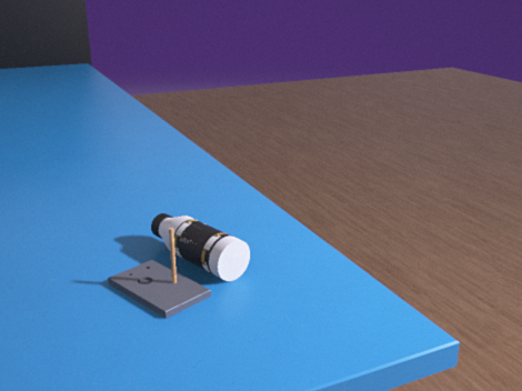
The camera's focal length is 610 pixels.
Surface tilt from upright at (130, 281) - 90 deg
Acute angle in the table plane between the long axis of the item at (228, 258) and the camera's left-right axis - 46 deg
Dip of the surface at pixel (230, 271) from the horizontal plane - 90 deg
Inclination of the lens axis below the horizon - 21 deg
